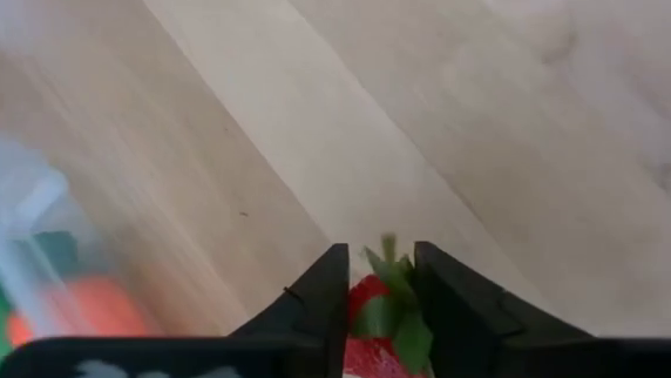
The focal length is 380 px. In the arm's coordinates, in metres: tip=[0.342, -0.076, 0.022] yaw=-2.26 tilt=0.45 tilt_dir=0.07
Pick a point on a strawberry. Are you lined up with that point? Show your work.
Strawberry: at (380, 325)
Spot straight below the gripper: (401, 239)
Offset right in the picture ~ 0.002 m
Offset up in the picture ~ -0.015 m
Picture right, in the arm's axes = (cos(yaw), sin(yaw)) = (cos(-2.26), sin(-2.26)) = (-0.636, -0.772)
Picture up, in the arm's axes = (-sin(yaw), cos(yaw)) = (0.772, -0.636)
Move = offset right * picture right + offset up * picture up = 0.002 * (-0.636, -0.772) + (-0.015) * (0.772, -0.636) = (-0.013, 0.008) m
Goal = tip + move = (0.342, -0.076) + (-0.013, 0.008) = (0.329, -0.068) m
Distance to move = sqrt((-0.013)**2 + 0.008**2) = 0.015 m
Lined up (within 0.02 m)? 0.015 < 0.02, so yes
